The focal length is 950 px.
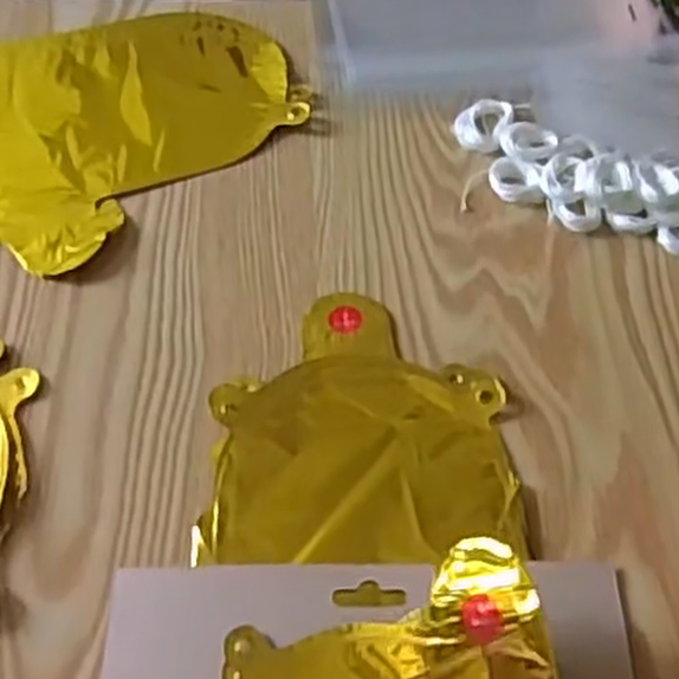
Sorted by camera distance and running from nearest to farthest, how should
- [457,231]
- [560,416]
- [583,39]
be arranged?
[560,416] → [457,231] → [583,39]

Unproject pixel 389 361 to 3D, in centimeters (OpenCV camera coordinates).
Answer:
(2.3, 0.9, 42.6)

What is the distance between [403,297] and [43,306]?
0.167m

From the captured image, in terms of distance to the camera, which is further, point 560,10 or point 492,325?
point 560,10

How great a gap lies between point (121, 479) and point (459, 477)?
0.139 metres

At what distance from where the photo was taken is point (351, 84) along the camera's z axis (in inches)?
20.74

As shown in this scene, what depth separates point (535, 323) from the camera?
44.4 cm

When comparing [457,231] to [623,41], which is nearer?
[457,231]

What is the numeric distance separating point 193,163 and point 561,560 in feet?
0.866

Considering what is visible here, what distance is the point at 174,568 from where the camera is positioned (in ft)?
1.228

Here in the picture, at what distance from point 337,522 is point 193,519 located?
57mm

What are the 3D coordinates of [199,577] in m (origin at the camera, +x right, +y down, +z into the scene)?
(-0.053, 0.090, 0.370)

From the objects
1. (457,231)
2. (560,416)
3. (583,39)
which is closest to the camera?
(560,416)

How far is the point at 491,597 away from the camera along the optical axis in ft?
1.084

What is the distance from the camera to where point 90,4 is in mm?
551

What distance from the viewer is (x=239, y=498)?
0.389m

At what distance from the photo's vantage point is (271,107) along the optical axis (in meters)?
0.504

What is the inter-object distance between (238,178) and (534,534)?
0.229 m

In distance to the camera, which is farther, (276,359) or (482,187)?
(482,187)

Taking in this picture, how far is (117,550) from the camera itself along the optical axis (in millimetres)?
379

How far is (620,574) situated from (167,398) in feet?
0.657

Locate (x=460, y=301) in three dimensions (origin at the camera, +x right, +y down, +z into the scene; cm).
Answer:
(5.8, -1.9, 45.0)

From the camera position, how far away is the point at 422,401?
1.359 feet
